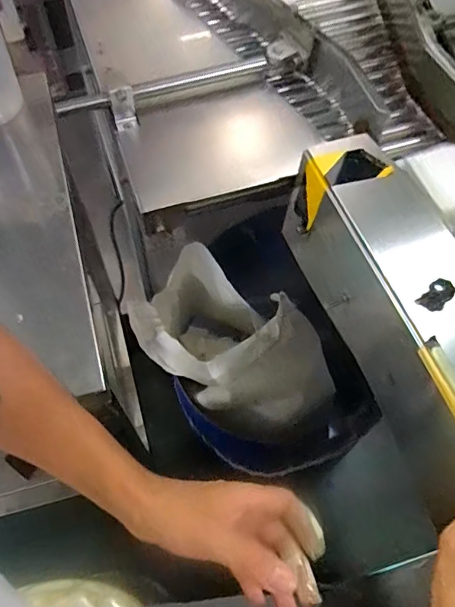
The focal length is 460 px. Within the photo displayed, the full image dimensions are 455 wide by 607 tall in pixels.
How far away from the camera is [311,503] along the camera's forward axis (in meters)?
1.253

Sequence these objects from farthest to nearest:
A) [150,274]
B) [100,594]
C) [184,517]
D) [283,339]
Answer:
[150,274] → [283,339] → [100,594] → [184,517]

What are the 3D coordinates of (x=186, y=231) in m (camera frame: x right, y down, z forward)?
(-0.103, -0.166, 1.081)

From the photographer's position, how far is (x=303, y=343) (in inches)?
32.43

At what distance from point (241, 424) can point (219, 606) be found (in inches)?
15.80

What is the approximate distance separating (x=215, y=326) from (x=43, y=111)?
23.16 inches

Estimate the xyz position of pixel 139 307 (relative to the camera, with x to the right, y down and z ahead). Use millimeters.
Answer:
(-174, 10, 868)

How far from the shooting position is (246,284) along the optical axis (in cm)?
129.8

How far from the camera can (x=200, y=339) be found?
3.612 ft

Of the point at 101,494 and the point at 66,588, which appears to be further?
the point at 66,588

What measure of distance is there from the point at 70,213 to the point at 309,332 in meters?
0.470

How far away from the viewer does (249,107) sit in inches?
29.18

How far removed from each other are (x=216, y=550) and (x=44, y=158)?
1.609ft

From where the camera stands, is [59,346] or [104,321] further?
[104,321]

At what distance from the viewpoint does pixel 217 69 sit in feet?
2.224

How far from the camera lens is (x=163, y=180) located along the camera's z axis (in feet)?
2.546

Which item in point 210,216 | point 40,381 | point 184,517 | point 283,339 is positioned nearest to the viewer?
point 184,517

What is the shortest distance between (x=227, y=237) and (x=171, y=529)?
92.1 centimetres

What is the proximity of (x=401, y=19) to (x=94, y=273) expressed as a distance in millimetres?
754

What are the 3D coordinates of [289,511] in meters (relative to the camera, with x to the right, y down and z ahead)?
(0.051, 0.180, 0.388)

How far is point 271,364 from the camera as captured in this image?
2.708ft

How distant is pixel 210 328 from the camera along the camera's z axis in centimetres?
111.1

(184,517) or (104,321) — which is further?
(104,321)
